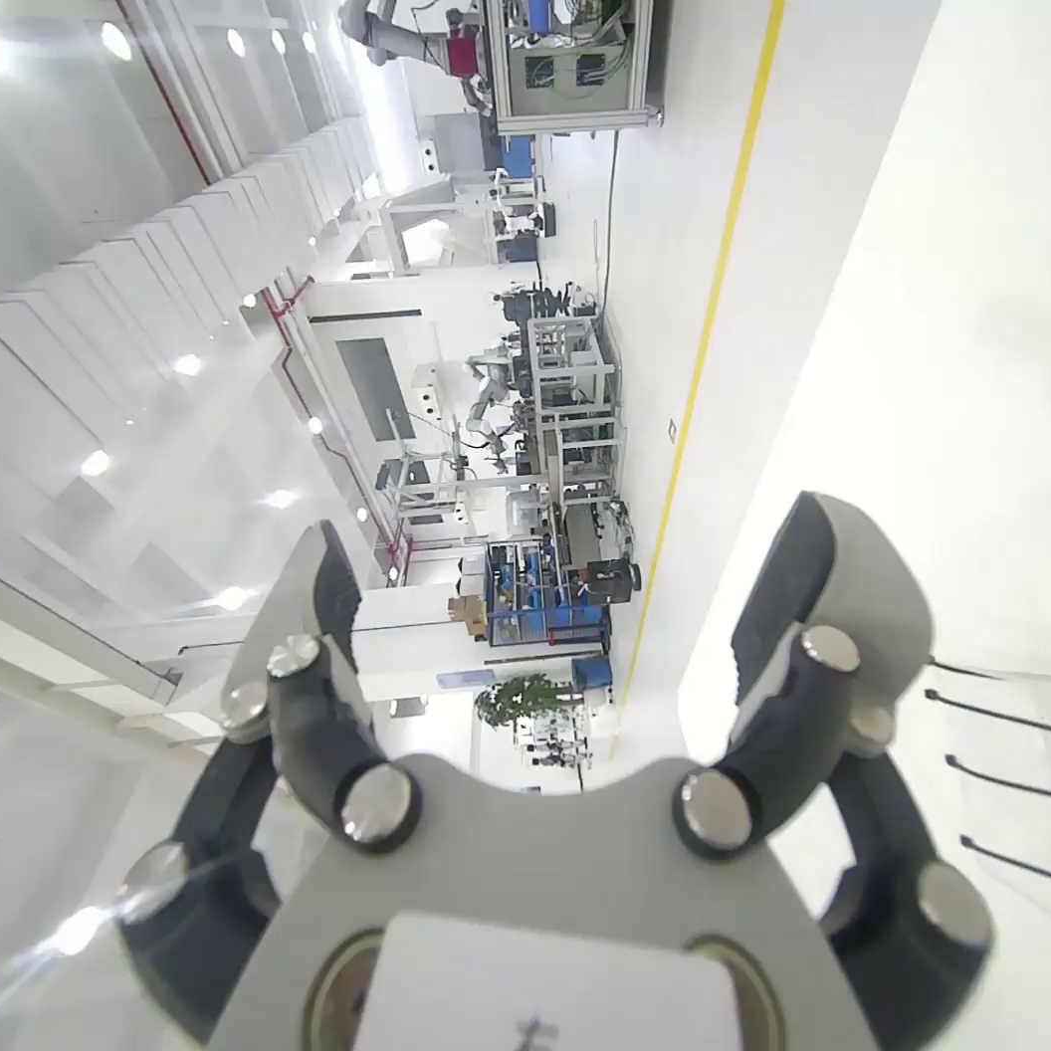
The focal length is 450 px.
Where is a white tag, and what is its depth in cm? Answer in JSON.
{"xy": [453, 983], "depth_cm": 4.2}
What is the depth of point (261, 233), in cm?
385.0
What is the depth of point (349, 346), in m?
5.387
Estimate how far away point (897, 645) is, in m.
0.076
